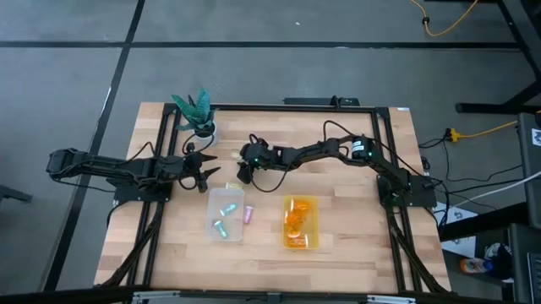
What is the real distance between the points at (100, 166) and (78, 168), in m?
0.059
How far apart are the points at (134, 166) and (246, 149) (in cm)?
36.8
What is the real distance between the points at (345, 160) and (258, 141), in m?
0.385
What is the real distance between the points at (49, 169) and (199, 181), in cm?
43.5
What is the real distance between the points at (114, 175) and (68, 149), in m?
0.148
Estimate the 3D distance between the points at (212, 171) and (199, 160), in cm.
9.0
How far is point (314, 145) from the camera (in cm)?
83.4
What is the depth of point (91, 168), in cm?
81.1
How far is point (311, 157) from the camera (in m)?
0.842
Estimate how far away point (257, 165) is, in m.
0.998
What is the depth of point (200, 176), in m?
0.933
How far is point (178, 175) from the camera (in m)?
0.903
